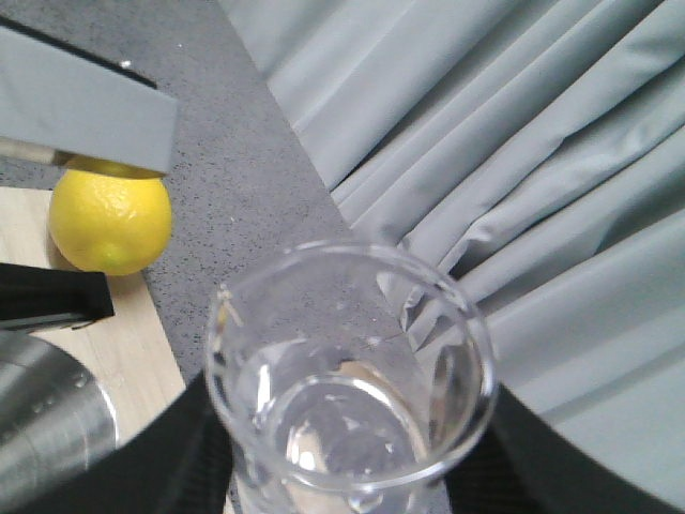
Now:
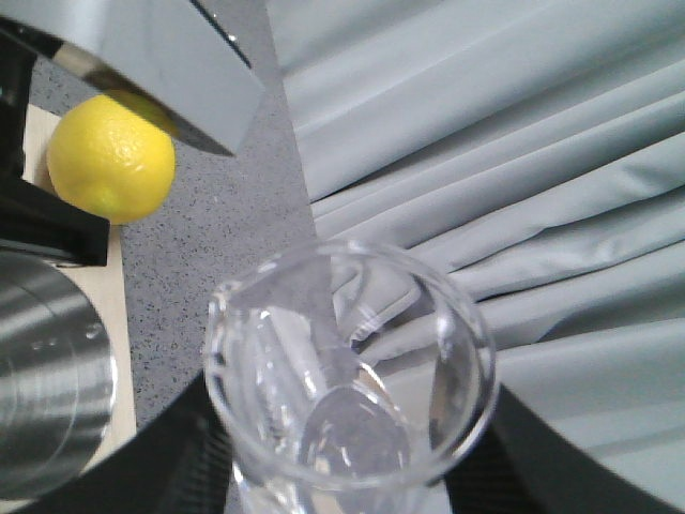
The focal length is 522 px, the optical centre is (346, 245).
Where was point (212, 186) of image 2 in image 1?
[225, 208]
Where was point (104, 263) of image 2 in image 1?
[112, 313]
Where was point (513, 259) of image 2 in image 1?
[542, 180]
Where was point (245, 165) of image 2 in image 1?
[252, 177]
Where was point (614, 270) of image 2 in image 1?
[650, 156]
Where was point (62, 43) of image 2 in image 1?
moved
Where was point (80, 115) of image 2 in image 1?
[66, 184]
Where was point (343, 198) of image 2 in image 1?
[359, 177]
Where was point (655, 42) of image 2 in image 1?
out of view
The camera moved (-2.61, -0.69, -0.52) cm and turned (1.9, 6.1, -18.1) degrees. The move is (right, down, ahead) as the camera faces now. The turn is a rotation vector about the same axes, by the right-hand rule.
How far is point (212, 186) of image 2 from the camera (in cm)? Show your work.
Same point in image 1: (225, 208)
Lens distortion: small
Corrected for the turn = (225, 208) rotated by (-1.9, -6.1, 18.1) degrees = (182, 179)
Parallax in x = 182 - 212 = -30 px
Pixels from centre = 182 - 346 = -164 px
Depth = (focal length * move right - pixels from centre * move ahead) / parallax = (522 * (-2.61) - (-164) * (-0.52)) / (-30) = (-1362.42 - 85.28) / (-30) = -1447.7 / (-30) = 48.3 cm
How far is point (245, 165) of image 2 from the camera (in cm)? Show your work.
Same point in image 1: (252, 177)
Lens distortion: small
Corrected for the turn = (252, 177) rotated by (-1.9, -6.1, 18.1) degrees = (219, 158)
Parallax in x = 219 - 245 = -26 px
Pixels from centre = 219 - 346 = -127 px
Depth = (focal length * move right - pixels from centre * move ahead) / parallax = (522 * (-2.61) - (-127) * (-0.52)) / (-26) = (-1362.42 - 66.04) / (-26) = -1428.46 / (-26) = 54.9 cm
